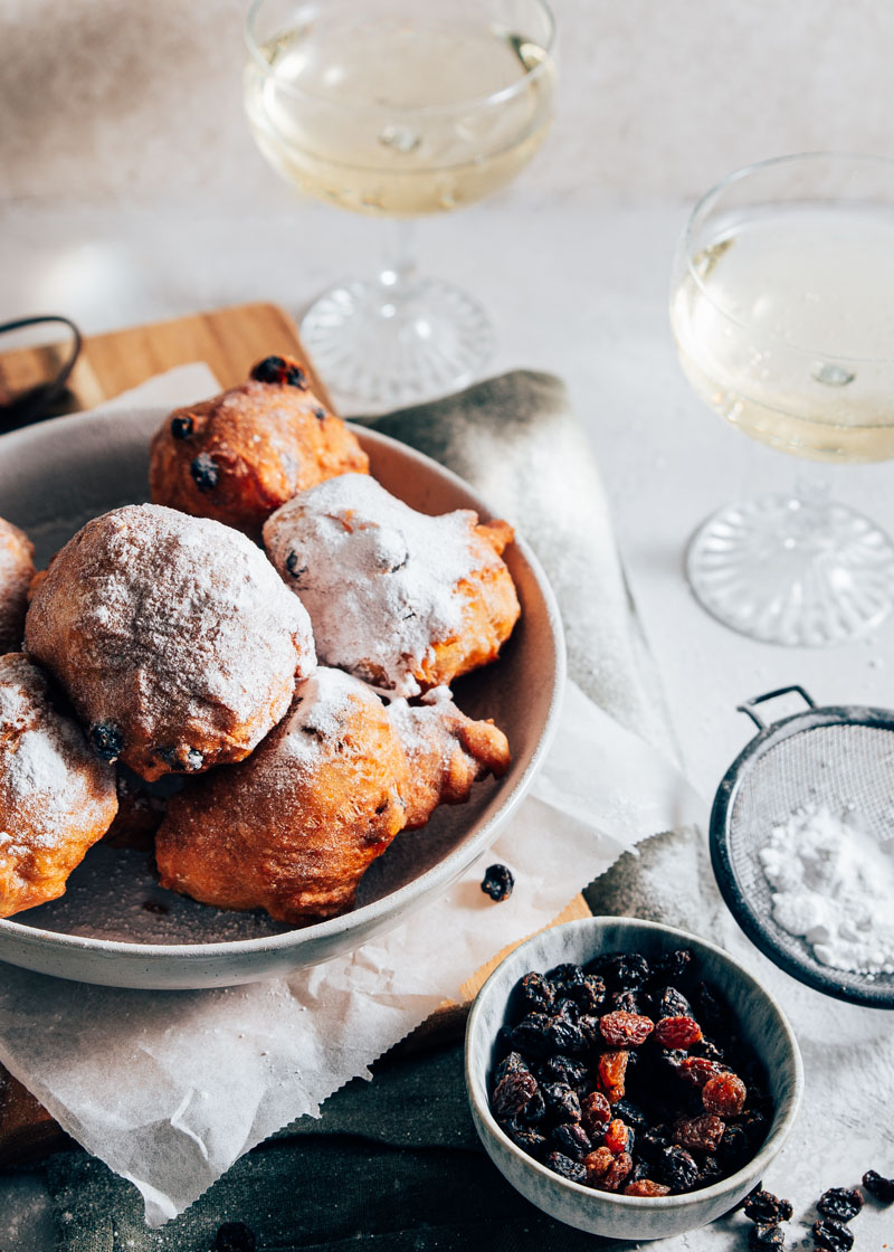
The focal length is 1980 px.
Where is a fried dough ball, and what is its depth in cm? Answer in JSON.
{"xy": [168, 639], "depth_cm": 50.4}
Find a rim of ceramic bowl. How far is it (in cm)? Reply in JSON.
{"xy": [610, 1195], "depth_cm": 49.5}
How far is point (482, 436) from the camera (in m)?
0.73
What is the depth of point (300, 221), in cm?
92.7
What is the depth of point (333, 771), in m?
0.52
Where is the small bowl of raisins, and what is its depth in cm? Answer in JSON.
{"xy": [629, 1075], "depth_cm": 53.6}
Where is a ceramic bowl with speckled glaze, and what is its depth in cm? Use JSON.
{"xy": [609, 1203], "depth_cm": 49.5}
